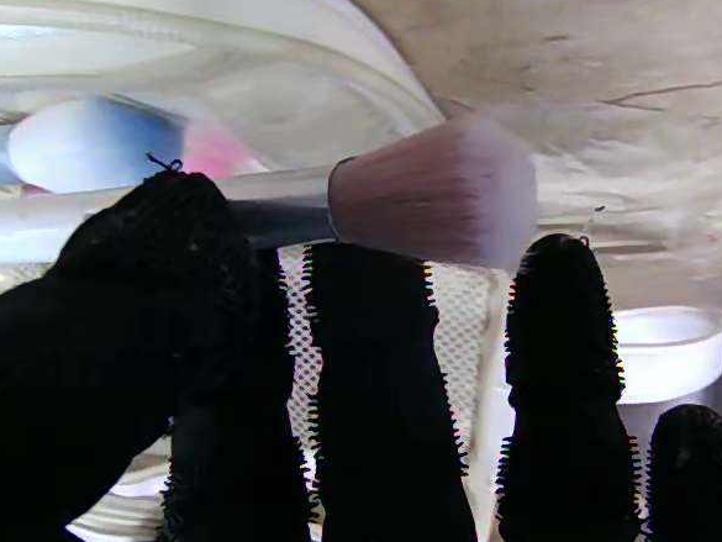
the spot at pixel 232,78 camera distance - 6 in.
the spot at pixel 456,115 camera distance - 7 in.
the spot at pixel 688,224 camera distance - 10 in.
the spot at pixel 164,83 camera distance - 6 in.
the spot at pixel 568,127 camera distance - 7 in.
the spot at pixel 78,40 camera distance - 5 in.
